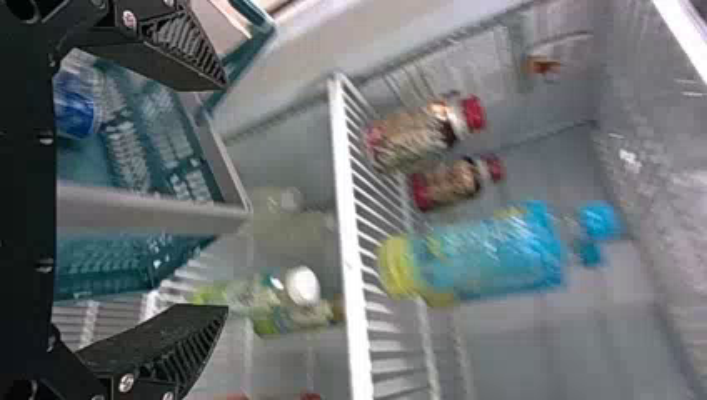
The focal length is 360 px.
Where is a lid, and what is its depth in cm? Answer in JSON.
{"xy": [300, 279], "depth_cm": 41.9}
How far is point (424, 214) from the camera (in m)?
0.552
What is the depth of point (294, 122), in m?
0.490
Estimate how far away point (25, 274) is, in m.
0.078
